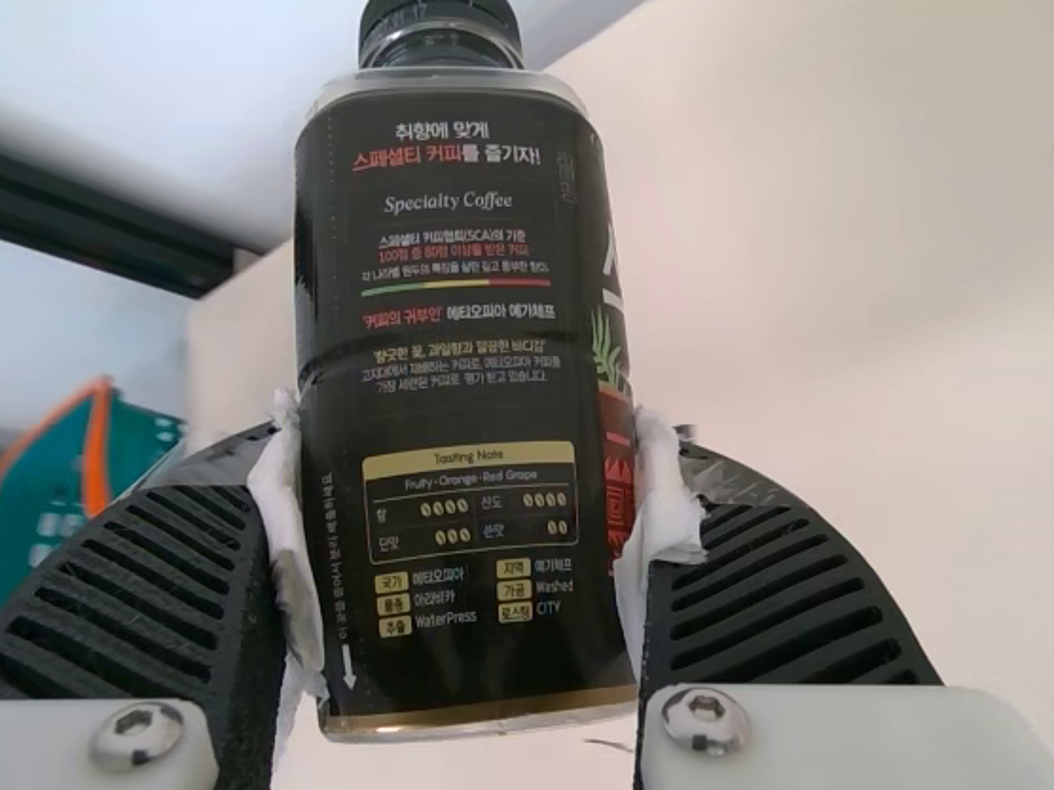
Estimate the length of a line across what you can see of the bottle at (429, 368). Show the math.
Physical span ≈ 5.0 cm
Endpoints: (300, 372), (628, 362)
Span in the image = sqrt((628 - 300)^2 + (372 - 362)^2) = 328 px
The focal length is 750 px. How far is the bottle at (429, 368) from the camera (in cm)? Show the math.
Depth = focal length * physical span / span in the image = 750 * 5.0 / 328 = 11.4 cm
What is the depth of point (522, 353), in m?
0.107
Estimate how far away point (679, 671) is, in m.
0.076
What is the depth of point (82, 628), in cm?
7.8
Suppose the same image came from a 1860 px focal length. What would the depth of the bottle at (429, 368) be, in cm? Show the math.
Depth = focal length * physical span / span in the image = 1860 * 5.0 / 328 = 28.4 cm
